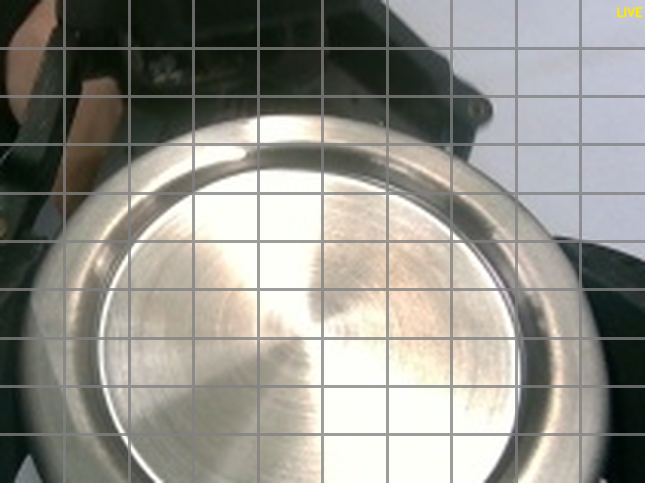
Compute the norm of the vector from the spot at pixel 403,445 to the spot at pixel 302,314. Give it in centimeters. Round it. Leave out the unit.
2
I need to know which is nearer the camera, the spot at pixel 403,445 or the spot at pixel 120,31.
spot at pixel 403,445
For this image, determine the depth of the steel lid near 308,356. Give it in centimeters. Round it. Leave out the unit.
8
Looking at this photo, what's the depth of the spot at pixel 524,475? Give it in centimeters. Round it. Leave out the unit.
7
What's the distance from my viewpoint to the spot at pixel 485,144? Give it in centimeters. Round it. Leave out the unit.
38
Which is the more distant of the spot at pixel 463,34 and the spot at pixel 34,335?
spot at pixel 463,34
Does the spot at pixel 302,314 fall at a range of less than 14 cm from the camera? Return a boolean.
True
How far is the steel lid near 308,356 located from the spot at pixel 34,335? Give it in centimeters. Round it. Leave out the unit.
3
